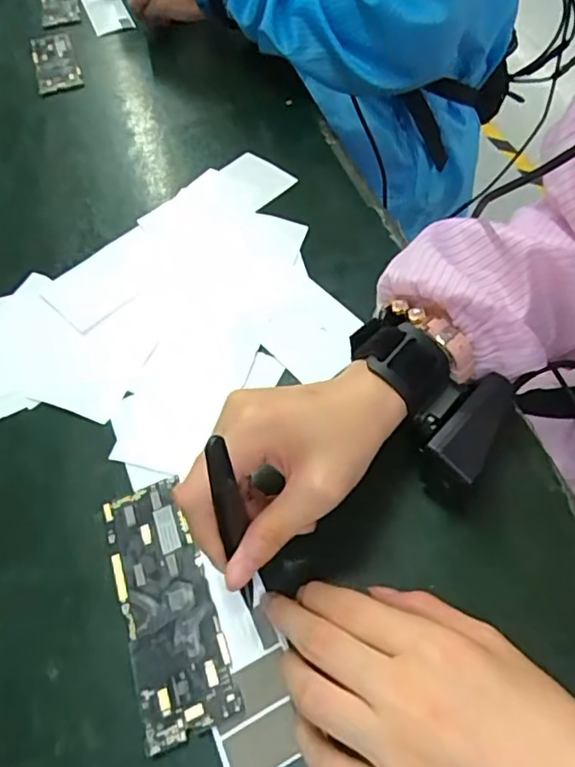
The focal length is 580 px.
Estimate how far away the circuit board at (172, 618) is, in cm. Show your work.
Endpoints: (127, 495), (195, 733)
True span ≈ 12.7 cm
Apparent span = sqrt((195 - 127)^2 + (733 - 495)^2) = 248 px
Distance from the camera = focal length * true span / apparent span = 580 * 12.7 / 248 = 29.7 cm
